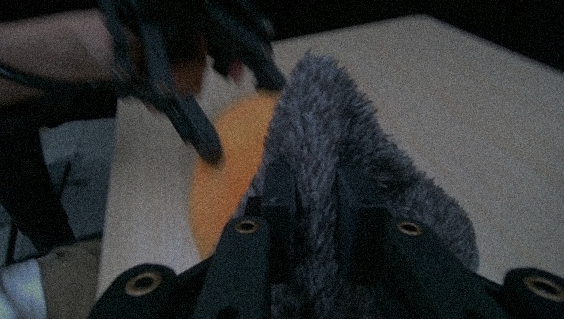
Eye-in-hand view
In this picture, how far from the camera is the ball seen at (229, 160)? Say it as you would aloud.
Fifteen centimetres.
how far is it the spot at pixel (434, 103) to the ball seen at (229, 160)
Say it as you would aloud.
Thirty-three centimetres.
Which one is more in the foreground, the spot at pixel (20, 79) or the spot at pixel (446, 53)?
The spot at pixel (20, 79).
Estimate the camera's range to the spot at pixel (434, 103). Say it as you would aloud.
Thirty-seven centimetres.
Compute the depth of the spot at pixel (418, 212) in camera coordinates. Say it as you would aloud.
Ten centimetres.
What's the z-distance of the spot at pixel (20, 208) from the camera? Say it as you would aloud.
Forty-two centimetres.
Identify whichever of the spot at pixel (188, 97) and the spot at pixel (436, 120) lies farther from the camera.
The spot at pixel (436, 120).
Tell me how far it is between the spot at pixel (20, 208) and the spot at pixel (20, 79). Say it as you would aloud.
Twenty-five centimetres.
